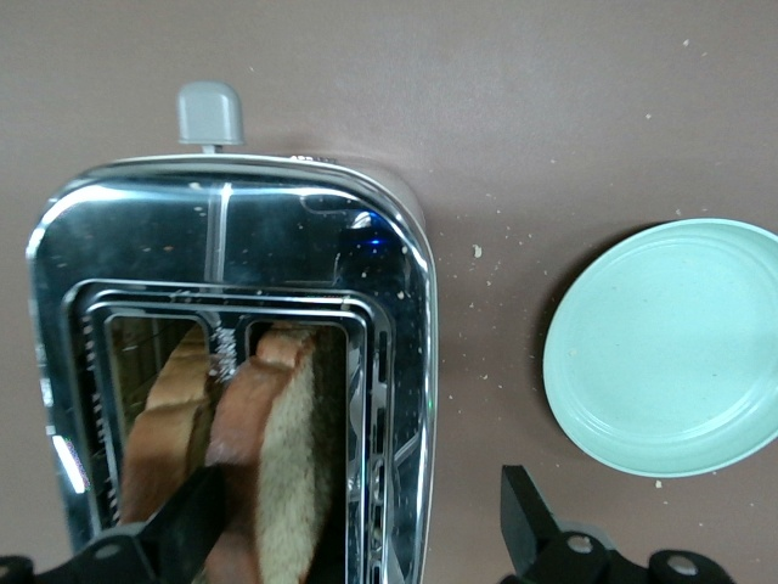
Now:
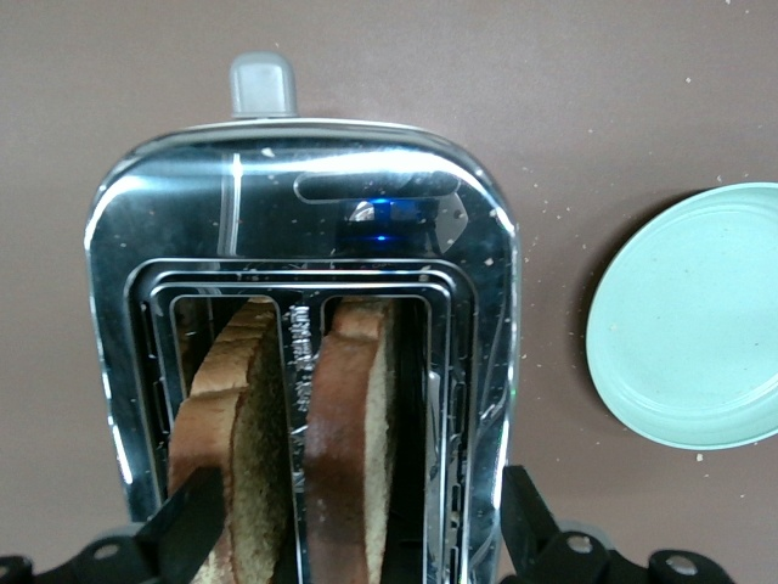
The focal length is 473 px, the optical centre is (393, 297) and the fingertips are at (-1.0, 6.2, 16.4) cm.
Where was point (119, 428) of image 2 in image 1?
[60, 436]
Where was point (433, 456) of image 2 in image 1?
[352, 476]
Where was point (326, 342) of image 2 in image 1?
[243, 367]
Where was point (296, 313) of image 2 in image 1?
[222, 334]
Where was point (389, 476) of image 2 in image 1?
[322, 499]
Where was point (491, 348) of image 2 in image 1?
[404, 376]
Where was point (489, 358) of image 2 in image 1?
[402, 385]
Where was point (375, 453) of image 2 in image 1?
[283, 477]
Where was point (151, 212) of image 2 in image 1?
[88, 236]
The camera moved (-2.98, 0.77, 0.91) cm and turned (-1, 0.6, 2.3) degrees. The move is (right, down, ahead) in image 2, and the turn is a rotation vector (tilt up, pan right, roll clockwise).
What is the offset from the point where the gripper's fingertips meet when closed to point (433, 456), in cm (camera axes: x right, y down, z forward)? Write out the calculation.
In image 1: (352, 476)
Lens distortion: small
Corrected for the turn = (352, 476) rotated by (1, -0.6, -2.3) degrees = (354, 468)
Disparity in x = 354 - 433 = -79 px
Pixels from centre = 354 - 393 = -39 px
Depth = (focal length · move right - pixels from centre · move ahead) / disparity = (473 · (-2.98) - (-39) · 0.91) / (-79) = (-1409.54 - (-35.49)) / (-79) = -1374.05 / (-79) = 17.4 cm
Right of the camera = (x - centre x) · depth / focal length = (433 - 393) · 17.4 / 473 = 1.5 cm
Down from the camera = (y - centre y) · depth / focal length = (456 - 297) · 17.4 / 473 = 5.8 cm
From the fingertips = (right, down, depth) - fingertips = (1.5, 5.8, 17.4) - (-1.0, 6.2, 16.4) = (2.5, -0.4, 1.0) cm
Between the fingers? maybe
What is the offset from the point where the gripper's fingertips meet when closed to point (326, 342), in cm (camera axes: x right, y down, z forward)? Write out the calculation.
In image 1: (243, 367)
Lens distortion: small
Corrected for the turn = (243, 367) rotated by (1, -0.6, -2.3) degrees = (241, 365)
Disparity in x = 241 - 326 = -85 px
Pixels from centre = 241 - 393 = -152 px
Depth = (focal length · move right - pixels from centre · move ahead) / disparity = (473 · (-2.98) - (-152) · 0.91) / (-85) = (-1409.54 - (-138.32)) / (-85) = -1271.22 / (-85) = 15.0 cm
Right of the camera = (x - centre x) · depth / focal length = (326 - 393) · 15.0 / 473 = -2.1 cm
Down from the camera = (y - centre y) · depth / focal length = (342 - 297) · 15.0 / 473 = 1.4 cm
From the fingertips = (right, down, depth) - fingertips = (-2.1, 1.4, 15.0) - (-1.0, 6.2, 16.4) = (-1.1, -4.8, -1.4) cm
Between the fingers? no
